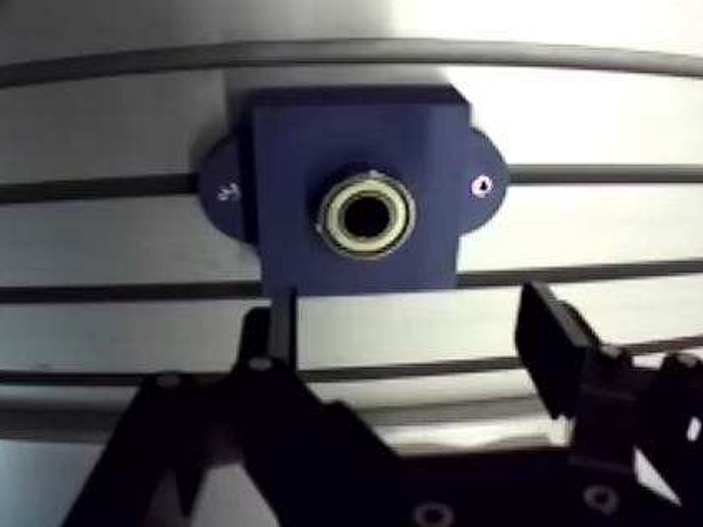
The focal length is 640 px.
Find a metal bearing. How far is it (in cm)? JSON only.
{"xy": [366, 208], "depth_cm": 22.6}
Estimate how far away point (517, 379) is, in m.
0.303
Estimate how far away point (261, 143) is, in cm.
21.3
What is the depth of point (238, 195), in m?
0.238
